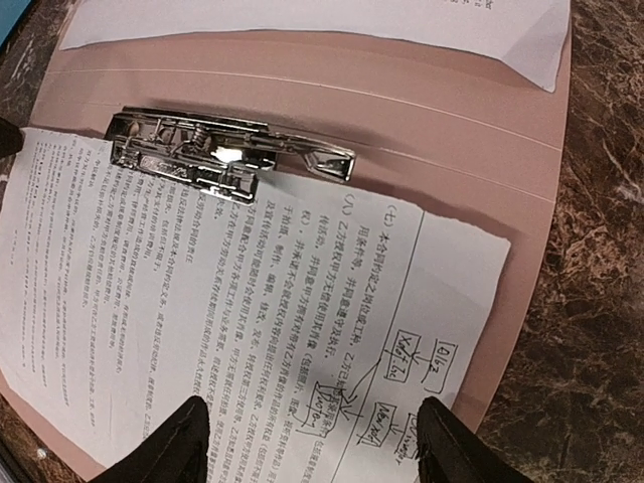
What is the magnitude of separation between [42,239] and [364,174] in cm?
18.6

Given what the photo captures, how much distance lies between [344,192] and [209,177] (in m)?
0.047

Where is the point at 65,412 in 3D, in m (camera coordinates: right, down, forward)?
(-0.152, 0.105, 0.157)

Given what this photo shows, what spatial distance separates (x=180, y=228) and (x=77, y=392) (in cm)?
12.3

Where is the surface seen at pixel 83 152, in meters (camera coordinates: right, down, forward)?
(-0.125, -0.049, 0.155)

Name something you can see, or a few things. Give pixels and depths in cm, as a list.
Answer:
- clip [231, 151]: 12.0 cm

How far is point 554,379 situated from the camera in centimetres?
9.9

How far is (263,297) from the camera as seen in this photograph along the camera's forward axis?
4.90 inches

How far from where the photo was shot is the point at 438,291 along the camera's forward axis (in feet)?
0.360

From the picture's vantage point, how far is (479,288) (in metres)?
0.106

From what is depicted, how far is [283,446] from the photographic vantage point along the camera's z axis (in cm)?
12.1

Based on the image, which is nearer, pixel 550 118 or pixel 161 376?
pixel 550 118

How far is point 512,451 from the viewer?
0.101 metres

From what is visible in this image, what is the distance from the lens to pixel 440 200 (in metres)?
0.111

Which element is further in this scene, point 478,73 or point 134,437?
point 134,437

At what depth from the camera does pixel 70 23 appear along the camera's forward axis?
6.75 inches

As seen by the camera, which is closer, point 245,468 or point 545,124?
point 545,124

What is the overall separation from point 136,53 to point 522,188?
19.2 centimetres
